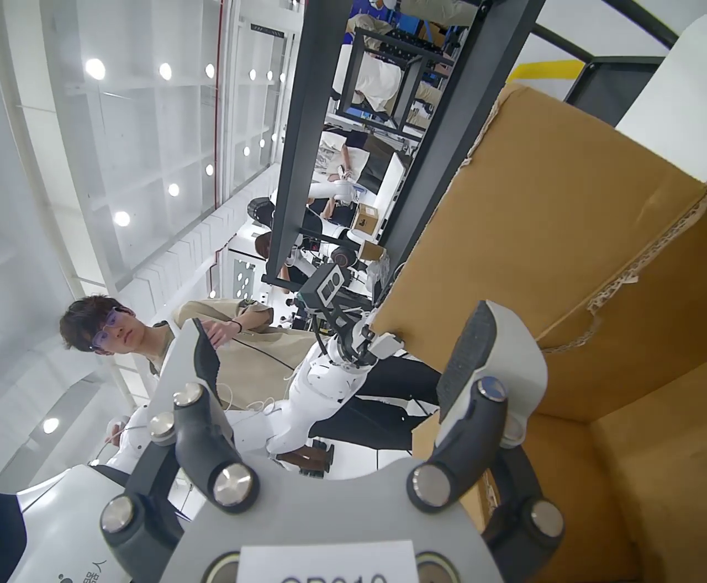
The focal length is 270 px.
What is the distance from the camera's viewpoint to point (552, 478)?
229 mm

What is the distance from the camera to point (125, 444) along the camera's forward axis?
0.43 metres

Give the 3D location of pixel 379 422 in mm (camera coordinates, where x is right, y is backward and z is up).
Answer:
(103, -815, -389)

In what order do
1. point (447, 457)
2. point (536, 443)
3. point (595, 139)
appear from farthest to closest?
point (536, 443)
point (595, 139)
point (447, 457)

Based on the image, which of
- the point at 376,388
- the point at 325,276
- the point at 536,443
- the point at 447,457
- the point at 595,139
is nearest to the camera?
the point at 447,457

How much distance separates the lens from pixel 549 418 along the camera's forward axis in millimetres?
271

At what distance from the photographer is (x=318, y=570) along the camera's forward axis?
0.04 m

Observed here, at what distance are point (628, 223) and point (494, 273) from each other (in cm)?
8.9

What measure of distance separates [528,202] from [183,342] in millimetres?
224

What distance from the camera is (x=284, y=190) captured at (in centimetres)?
56.7

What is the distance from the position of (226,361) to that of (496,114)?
80.3 centimetres

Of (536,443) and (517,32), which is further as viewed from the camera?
(517,32)

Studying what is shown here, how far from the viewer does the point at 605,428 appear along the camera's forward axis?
0.26 meters

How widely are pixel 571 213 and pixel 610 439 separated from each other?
0.25m

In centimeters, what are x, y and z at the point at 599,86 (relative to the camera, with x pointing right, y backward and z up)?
(66.6, -59.9, 55.1)

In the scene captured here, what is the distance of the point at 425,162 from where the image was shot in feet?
2.24

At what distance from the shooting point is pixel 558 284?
19.2cm

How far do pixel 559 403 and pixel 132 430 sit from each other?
0.61 metres

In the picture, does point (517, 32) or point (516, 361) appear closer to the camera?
point (516, 361)

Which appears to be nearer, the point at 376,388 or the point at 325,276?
the point at 325,276

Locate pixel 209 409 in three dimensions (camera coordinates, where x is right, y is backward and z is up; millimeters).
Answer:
(-39, -76, -33)

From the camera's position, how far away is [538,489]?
0.229 feet
